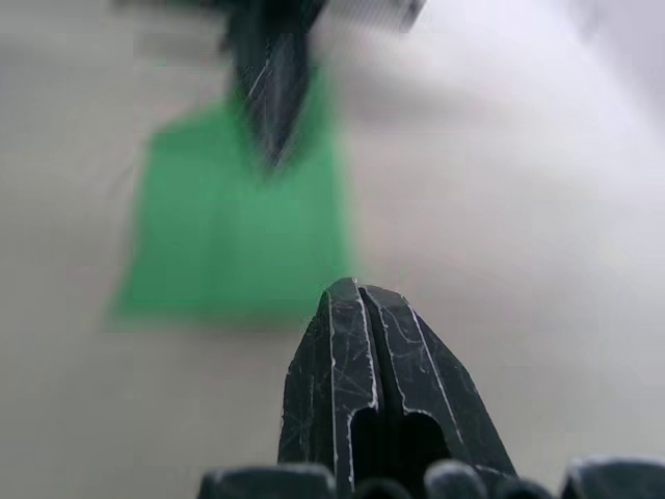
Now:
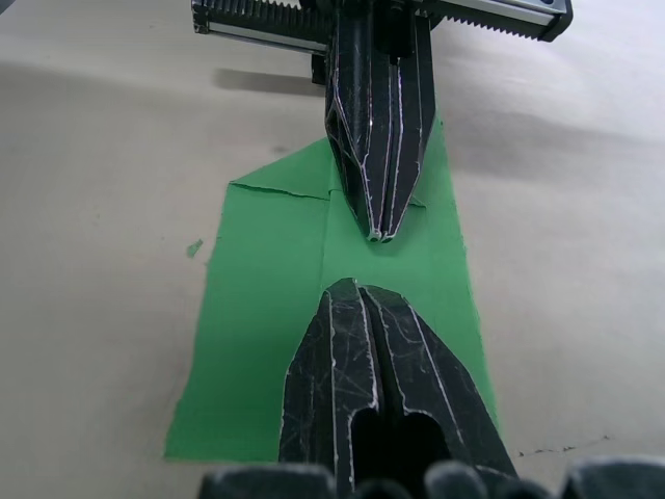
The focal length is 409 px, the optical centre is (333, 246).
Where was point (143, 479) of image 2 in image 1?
[96, 329]
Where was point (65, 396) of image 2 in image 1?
[27, 277]
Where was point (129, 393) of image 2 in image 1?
[80, 274]
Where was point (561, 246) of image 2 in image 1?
[427, 175]
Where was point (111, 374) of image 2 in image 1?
[64, 262]
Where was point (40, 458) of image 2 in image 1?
[11, 317]
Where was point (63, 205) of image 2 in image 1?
[10, 138]
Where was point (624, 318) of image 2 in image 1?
[469, 224]
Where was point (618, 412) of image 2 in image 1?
[456, 283]
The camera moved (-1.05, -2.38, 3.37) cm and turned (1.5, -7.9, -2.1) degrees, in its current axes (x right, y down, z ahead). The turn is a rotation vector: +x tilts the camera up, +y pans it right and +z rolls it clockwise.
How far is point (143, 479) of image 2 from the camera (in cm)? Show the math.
Same point in image 1: (96, 329)
Lens distortion: small
With the camera's turn undone = (96, 329) rotated by (-1.5, 7.9, 2.1) degrees = (162, 327)
Disparity in y = 327 - 479 = -152 px
Pixels from centre = 327 - 246 = 81 px
Depth = (focal length * move down - pixels from centre * move ahead) / disparity = (409 * (-2.38) - 81 * 3.37) / (-152) = (-973.42 - 272.97) / (-152) = -1246.39 / (-152) = 8.2 cm
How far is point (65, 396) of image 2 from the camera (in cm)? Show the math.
Same point in image 1: (27, 277)
Lens distortion: small
With the camera's turn undone = (27, 277) rotated by (-1.5, 7.9, 2.1) degrees = (106, 275)
Disparity in y = 275 - 396 = -121 px
Pixels from centre = 275 - 246 = 29 px
Depth = (focal length * move down - pixels from centre * move ahead) / disparity = (409 * (-2.38) - 29 * 3.37) / (-121) = (-973.42 - 97.73) / (-121) = -1071.15 / (-121) = 8.9 cm
